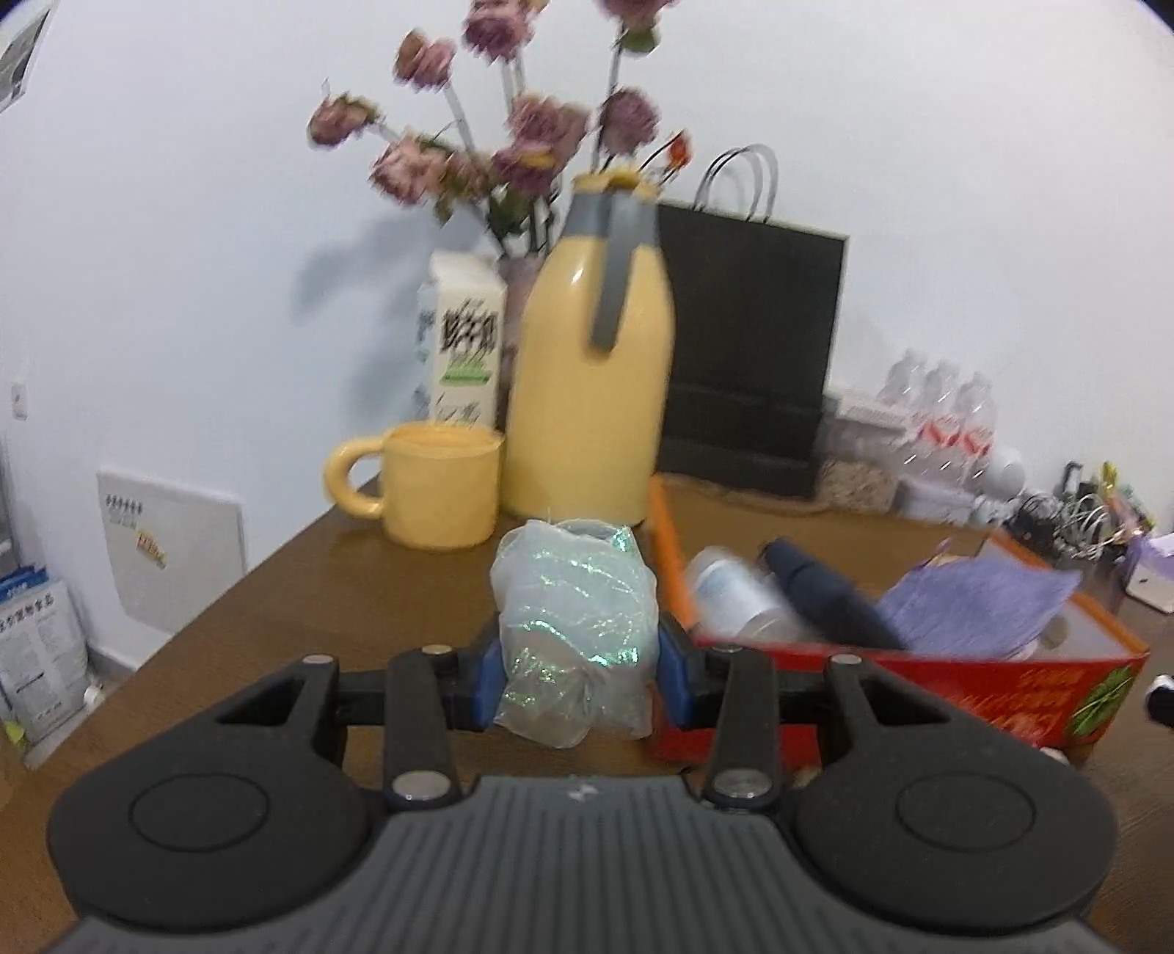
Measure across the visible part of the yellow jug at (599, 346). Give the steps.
Actual size ≈ 13.1 cm
Edge pixels: (521, 334), (670, 357)
Size in pixels = √((670 - 521)² + (357 - 334)²) = 151 px
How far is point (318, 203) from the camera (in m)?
0.645
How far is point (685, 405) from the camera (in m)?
0.589
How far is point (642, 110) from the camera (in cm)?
43.4
